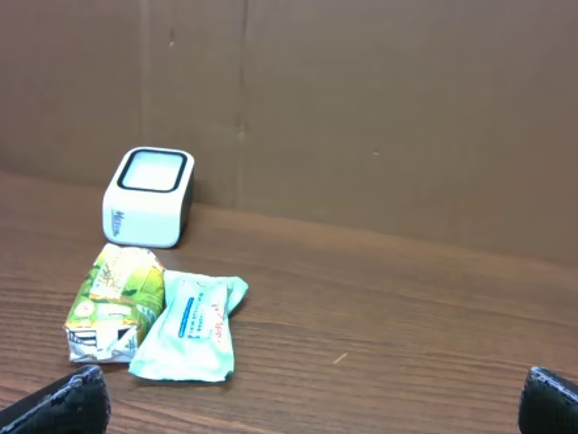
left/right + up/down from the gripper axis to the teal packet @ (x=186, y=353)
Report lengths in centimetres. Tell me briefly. It's 9.8cm left and 14.9cm down in the gripper's frame.
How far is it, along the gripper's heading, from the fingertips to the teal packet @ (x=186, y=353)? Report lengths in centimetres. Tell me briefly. Roughly 18.8cm ahead of the tips.
